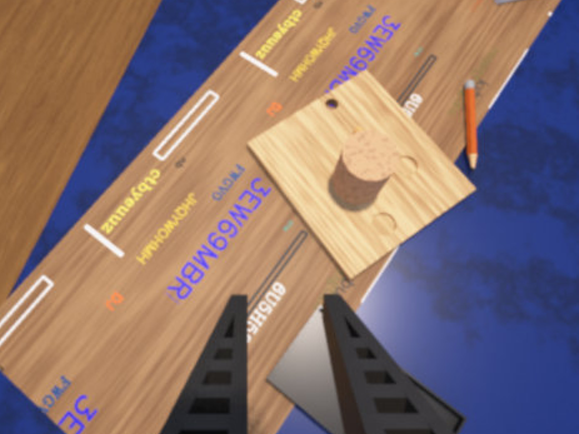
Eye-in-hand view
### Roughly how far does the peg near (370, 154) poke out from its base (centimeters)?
5.2

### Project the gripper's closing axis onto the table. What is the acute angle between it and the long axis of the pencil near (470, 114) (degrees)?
82

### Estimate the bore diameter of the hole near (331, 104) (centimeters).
1.1

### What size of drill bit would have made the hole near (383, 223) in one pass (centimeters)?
2.0

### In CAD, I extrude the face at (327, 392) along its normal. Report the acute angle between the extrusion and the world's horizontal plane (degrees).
90

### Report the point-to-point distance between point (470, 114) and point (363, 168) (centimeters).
14.5

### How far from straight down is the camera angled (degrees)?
18

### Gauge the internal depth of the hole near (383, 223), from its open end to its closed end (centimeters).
0.4

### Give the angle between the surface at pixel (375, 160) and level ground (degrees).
0

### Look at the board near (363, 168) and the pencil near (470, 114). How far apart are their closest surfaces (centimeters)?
1.1

